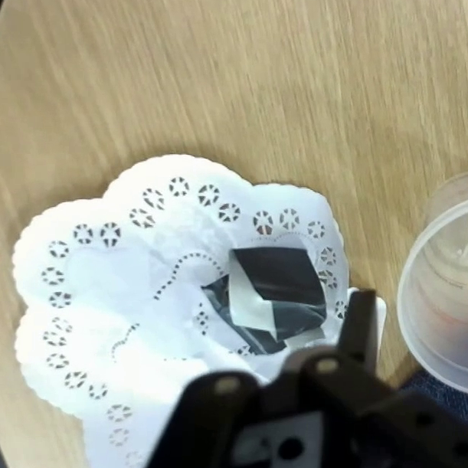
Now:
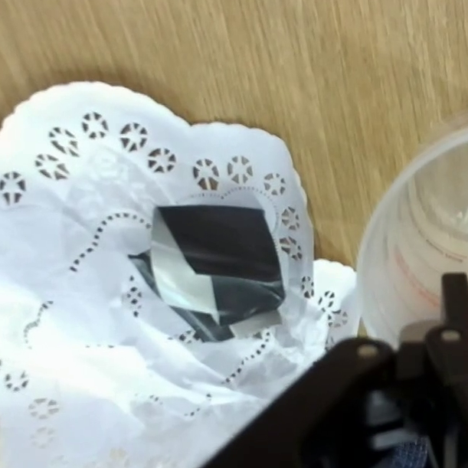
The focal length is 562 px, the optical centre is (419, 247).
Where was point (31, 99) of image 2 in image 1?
[132, 168]
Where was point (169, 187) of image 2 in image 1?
[234, 232]
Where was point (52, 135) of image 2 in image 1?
[145, 194]
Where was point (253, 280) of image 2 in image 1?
[304, 304]
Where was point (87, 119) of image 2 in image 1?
[173, 181]
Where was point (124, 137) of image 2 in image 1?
[201, 195]
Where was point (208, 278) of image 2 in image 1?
[270, 303]
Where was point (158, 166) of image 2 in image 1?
[226, 217]
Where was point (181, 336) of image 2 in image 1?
[238, 350]
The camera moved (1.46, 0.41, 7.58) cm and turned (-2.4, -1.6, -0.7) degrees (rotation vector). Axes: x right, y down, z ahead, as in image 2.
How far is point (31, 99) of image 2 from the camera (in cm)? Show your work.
Match in image 1: (132, 168)
Lens distortion: small
Corrected for the turn = (132, 168) rotated by (2.4, 1.6, 0.7) degrees = (151, 142)
Shift in x = 151 - 31 = 120 px
Pixels from centre = 151 - 419 = -268 px
Depth = (focal length * move right - pixels from centre * move ahead) / shift = (562 * 1.46 - (-268) * 7.58) / 120 = (820.52 - (-2031.44)) / 120 = 2851.96 / 120 = 23.8 cm
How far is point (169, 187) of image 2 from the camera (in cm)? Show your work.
Match in image 1: (234, 232)
Lens distortion: small
Corrected for the turn = (234, 232) rotated by (2.4, 1.6, 0.7) degrees = (251, 206)
Shift in x = 251 - 169 = 82 px
Pixels from centre = 251 - 419 = -168 px
Depth = (focal length * move right - pixels from centre * move ahead) / shift = (562 * 1.46 - (-168) * 7.58) / 82 = (820.52 - (-1273.44)) / 82 = 2093.96 / 82 = 25.5 cm
